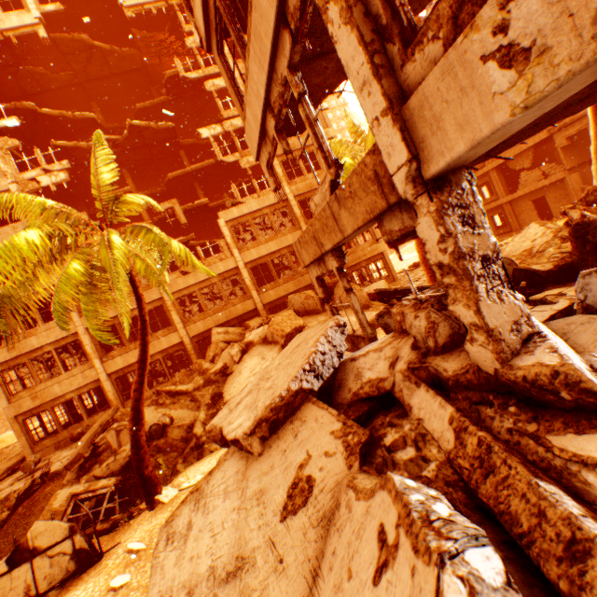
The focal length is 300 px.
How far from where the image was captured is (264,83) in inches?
204

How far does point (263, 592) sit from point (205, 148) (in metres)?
31.1

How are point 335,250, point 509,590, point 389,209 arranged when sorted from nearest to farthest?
point 509,590 < point 389,209 < point 335,250

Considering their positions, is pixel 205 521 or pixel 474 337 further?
pixel 205 521

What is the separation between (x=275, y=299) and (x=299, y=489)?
16.9m

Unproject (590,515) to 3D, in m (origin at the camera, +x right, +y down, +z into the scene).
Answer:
(1.80, 1.34, 1.84)

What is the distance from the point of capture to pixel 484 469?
7.83 feet

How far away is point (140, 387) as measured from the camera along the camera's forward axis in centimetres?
730

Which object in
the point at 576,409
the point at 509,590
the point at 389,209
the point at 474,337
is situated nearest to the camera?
the point at 509,590

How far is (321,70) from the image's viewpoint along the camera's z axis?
5887mm

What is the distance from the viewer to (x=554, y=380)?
242 centimetres

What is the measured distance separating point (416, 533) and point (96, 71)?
106ft

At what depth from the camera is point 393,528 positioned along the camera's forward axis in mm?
1868

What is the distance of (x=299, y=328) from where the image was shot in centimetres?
1377

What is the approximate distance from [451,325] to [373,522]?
7.93 feet

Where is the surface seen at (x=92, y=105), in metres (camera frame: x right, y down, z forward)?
(-17.22, -16.12, 24.98)

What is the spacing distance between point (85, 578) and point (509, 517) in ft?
21.2

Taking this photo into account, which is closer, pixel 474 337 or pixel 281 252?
pixel 474 337

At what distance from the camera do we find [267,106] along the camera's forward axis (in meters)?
5.72

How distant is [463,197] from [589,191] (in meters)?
8.88

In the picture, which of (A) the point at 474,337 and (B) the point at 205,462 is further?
(B) the point at 205,462

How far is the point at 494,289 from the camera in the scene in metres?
2.87

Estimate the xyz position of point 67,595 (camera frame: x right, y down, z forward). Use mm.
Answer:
(-3574, 4599, 4621)
